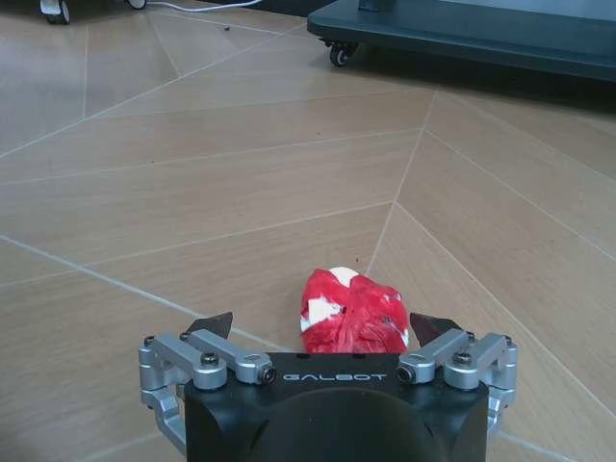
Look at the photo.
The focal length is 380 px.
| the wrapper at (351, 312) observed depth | 22.2 centimeters |
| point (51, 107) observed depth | 50.2 centimeters |
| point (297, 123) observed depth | 51.1 centimeters |
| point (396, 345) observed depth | 21.5 centimeters |
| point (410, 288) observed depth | 29.0 centimeters |
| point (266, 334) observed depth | 24.9 centimeters |
